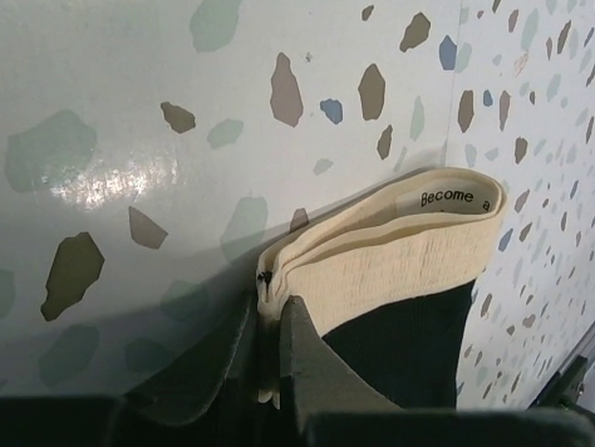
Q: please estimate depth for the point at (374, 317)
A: 20.2 centimeters.
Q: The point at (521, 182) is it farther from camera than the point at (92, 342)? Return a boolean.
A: True
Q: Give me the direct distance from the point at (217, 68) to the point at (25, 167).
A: 5.0 centimeters.
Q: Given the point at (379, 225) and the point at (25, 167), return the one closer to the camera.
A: The point at (25, 167).
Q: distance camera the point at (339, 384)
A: 8.0 centimeters.
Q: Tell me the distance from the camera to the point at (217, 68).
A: 12.1 centimeters.
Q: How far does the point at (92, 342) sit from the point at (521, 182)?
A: 25.7 centimeters.
